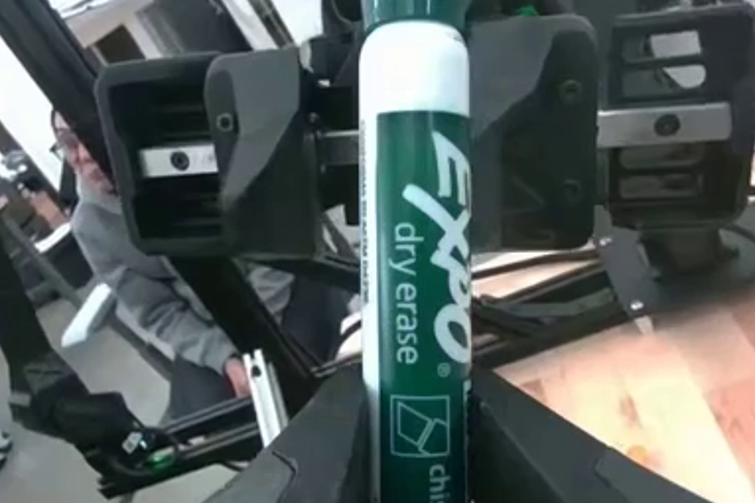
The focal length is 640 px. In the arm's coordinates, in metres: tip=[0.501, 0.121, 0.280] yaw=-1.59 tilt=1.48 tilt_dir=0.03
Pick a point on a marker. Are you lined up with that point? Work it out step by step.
Marker: pixel (414, 348)
Going straight down, the gripper lands: below the image
Offset right in the image ≈ 0.006 m
Offset up in the image ≈ -0.013 m, after correcting for the viewing angle (in raw pixels, the point is above the landing spot)
Image right, in the arm's axes = (cos(yaw), sin(yaw)) = (cos(-1.59), sin(-1.59)) = (-0.019, -1.000)
Image up, in the arm's axes = (-sin(yaw), cos(yaw)) = (1.000, -0.019)
Move = offset right · image right + offset up · image up = 0.006 · (-0.019, -1.000) + (-0.013) · (1.000, -0.019) = (-0.013, -0.006) m
Target = tip + move = (0.501, 0.121) + (-0.013, -0.006) = (0.488, 0.115) m
Distance to move = √((-0.013)² + (-0.006)²) = 0.014 m
Lined up (within 0.02 m)? 0.014 < 0.02, so yes
